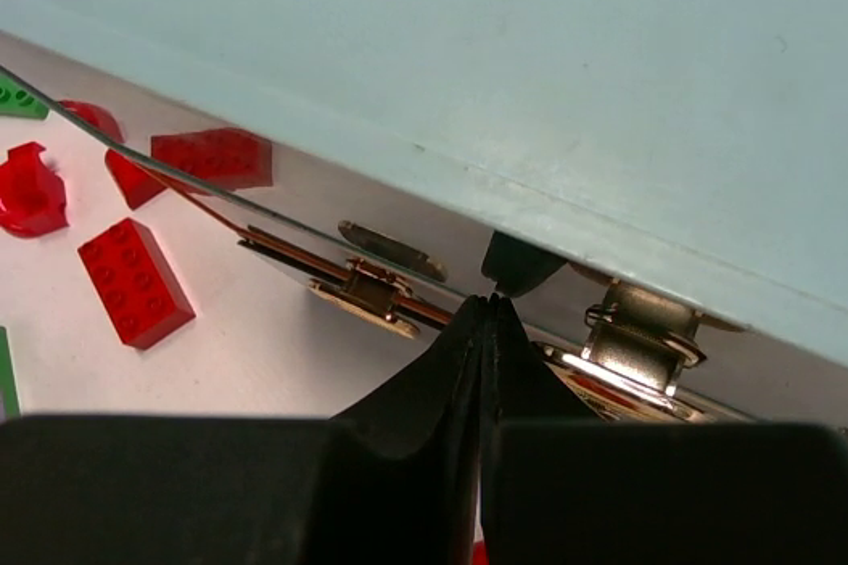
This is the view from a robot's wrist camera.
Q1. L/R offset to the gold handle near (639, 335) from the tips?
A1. 0.028m to the right

